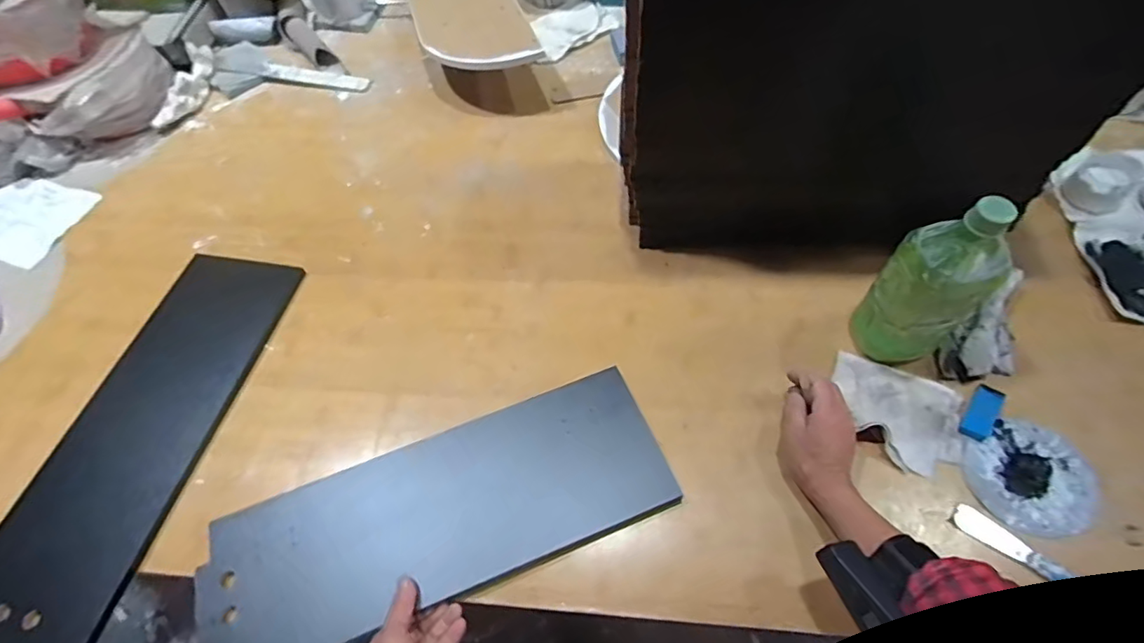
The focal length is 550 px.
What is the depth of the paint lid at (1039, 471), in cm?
53.9
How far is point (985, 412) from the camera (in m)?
0.566
